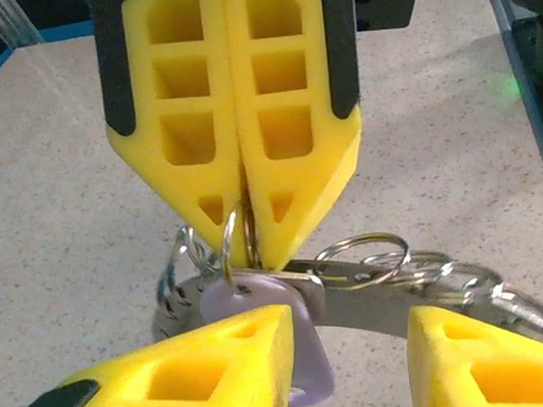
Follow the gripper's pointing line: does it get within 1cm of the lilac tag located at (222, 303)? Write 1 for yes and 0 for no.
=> 0
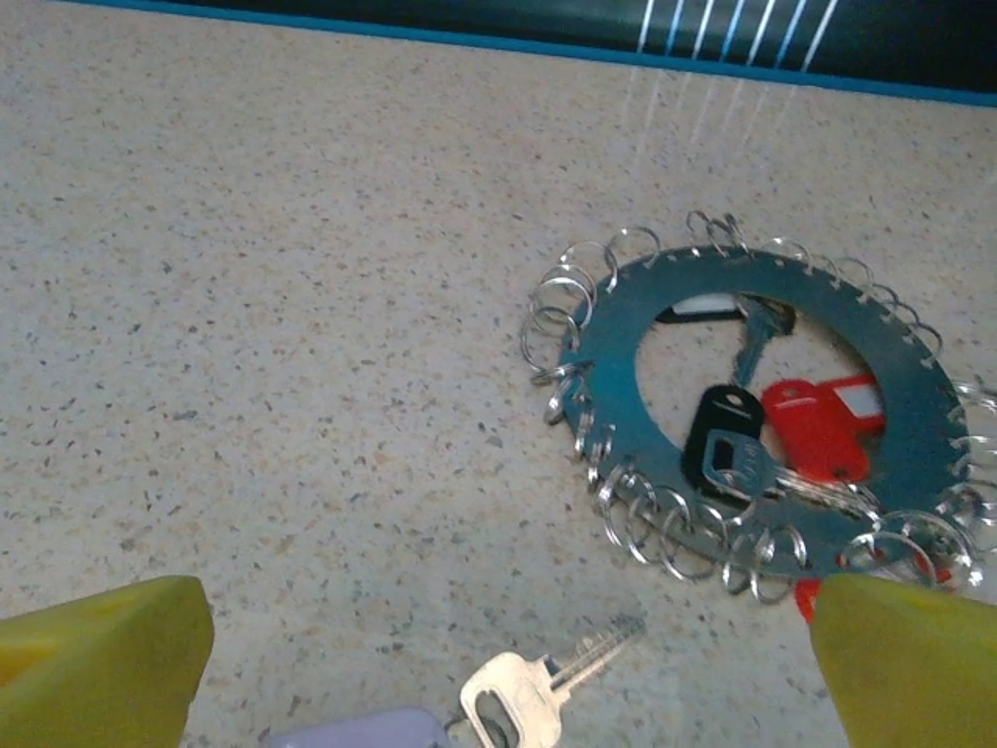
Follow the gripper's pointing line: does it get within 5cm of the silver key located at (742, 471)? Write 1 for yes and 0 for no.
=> 0
